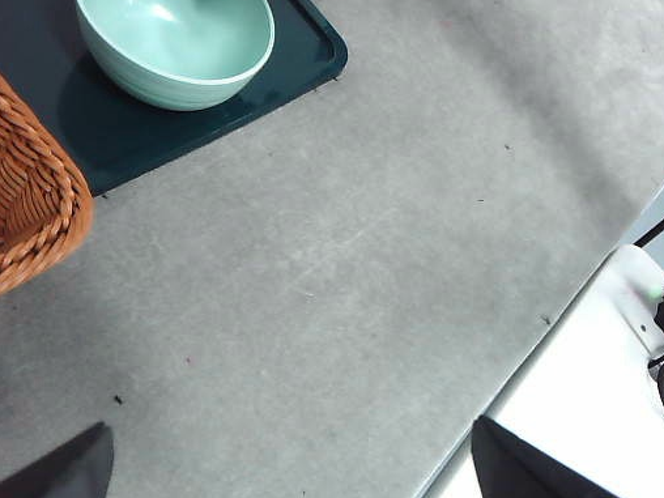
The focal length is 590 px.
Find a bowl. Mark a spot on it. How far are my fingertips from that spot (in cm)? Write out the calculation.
Where the fingertips would meet: pixel (299, 436), depth ≈ 12.3 cm
Bowl: pixel (182, 45), depth ≈ 41.6 cm
Forward = object depth - fingertip depth = 41.6 - 12.3 = 29.3 cm
Right of the fingertips ≈ -7.9 cm
Down from the fingertips ≈ -20.3 cm
Total distance = √(forward² + right² + down²) = √(29.3² + (-7.9)² + (-20.3)²) = 36.5 cm
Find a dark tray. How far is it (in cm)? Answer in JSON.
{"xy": [21, 24], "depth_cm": 37.4}
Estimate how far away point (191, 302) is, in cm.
34.7
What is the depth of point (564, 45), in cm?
61.5
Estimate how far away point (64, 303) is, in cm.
31.8
